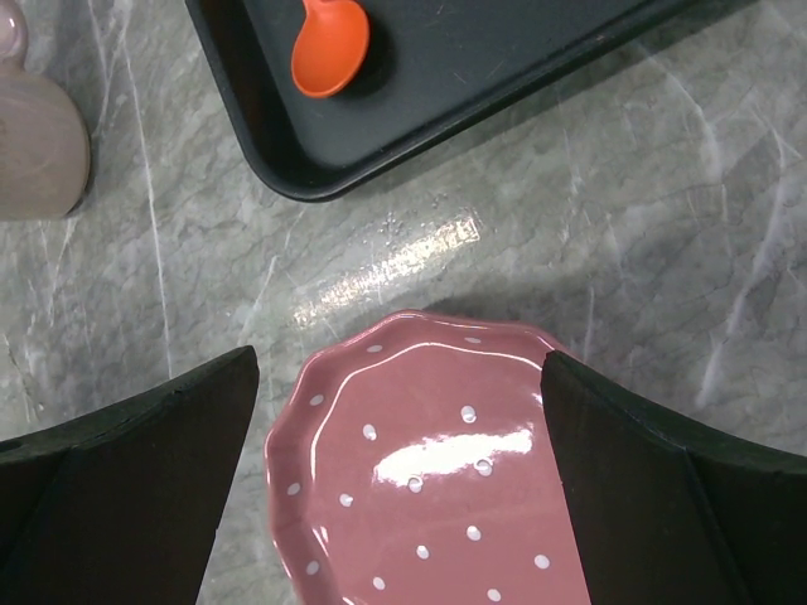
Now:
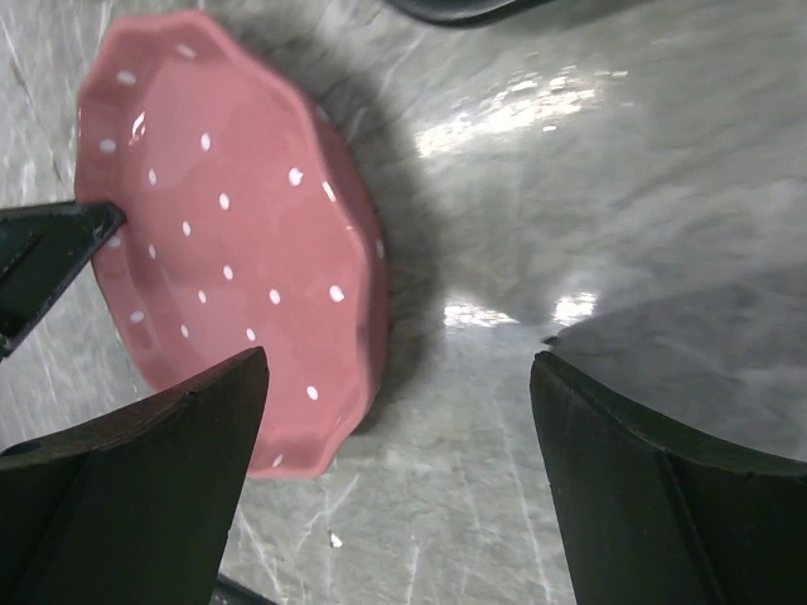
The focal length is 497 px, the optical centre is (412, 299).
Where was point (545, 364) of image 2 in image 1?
on the gripper
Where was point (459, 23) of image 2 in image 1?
[322, 199]
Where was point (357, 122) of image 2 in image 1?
[272, 266]
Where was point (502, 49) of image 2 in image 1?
[352, 208]
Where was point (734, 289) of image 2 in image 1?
[507, 312]
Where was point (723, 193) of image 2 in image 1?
[484, 261]
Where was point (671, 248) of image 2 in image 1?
[470, 298]
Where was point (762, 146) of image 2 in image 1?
[493, 234]
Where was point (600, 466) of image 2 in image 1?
on the gripper
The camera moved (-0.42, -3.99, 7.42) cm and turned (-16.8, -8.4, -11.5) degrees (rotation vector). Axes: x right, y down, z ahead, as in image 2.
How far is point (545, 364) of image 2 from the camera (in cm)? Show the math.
In image 1: it moves with the camera, so can't triangulate
Estimated depth ≈ 13.2 cm
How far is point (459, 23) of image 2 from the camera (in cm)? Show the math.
In image 1: (322, 199)
Lens distortion: small
Without the rotation = (322, 199) rotated by (16.8, 8.4, 11.5) degrees = (429, 25)
Parallax in x = 429 - 459 = -30 px
Pixels from centre = 429 - 412 = 17 px
Depth = (focal length · move right - pixels from centre · move ahead) / parallax = (497 · (-0.42) - 17 · 7.42) / (-30) = (-208.74 - 126.14) / (-30) = -334.88 / (-30) = 11.2 cm
